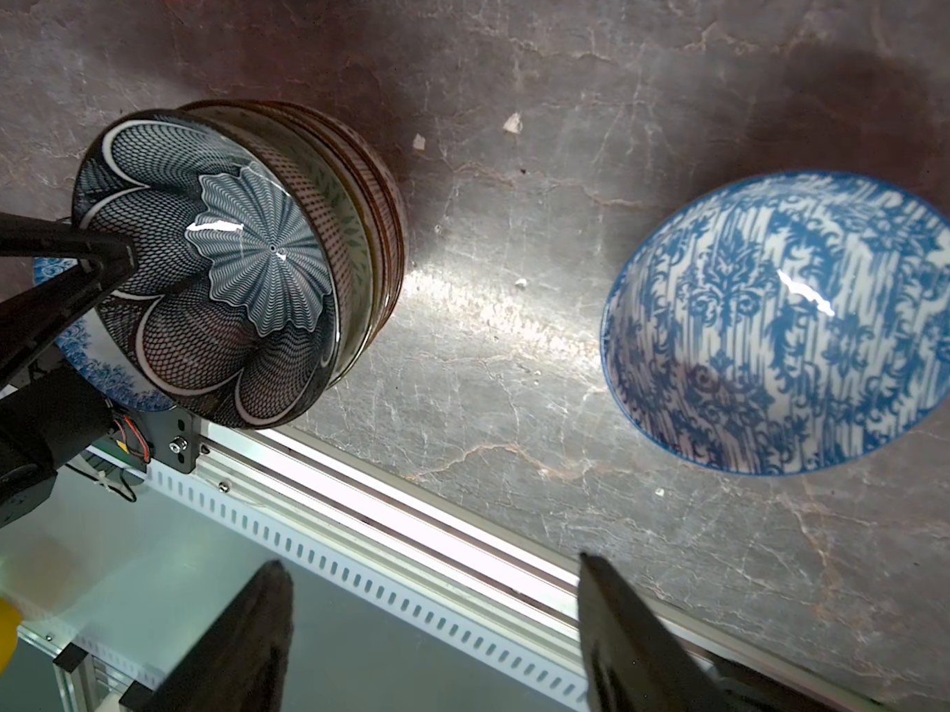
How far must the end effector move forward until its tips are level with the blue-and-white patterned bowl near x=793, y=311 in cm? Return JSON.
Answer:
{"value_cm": 13}
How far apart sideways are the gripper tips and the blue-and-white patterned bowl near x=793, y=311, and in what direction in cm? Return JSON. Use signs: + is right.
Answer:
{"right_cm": 16}
